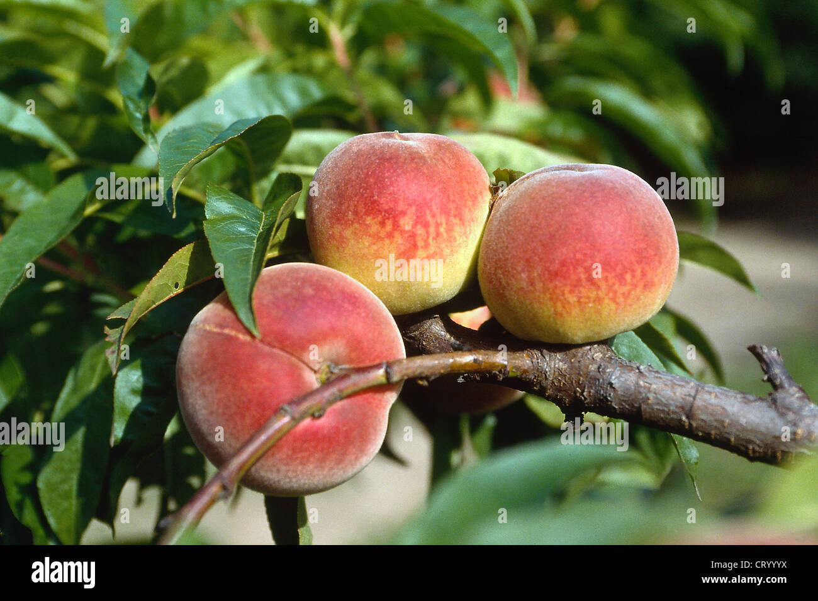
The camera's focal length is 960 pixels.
### Whats the length of the cluster of peaches
Say it as you would aloud.
Seven inches

### Across, is the ripe peach seen at [289, 373] bigger than 6 inches? (yes/no)
No

### Order the green leaf seen at [502, 490] and the ripe peach seen at [289, 373] by distance to the camera: which is closest?
The green leaf

### Between the green leaf seen at [502, 490] and the cluster of peaches seen at [418, 266], how far is it? Say it as you would aloud.
Five inches

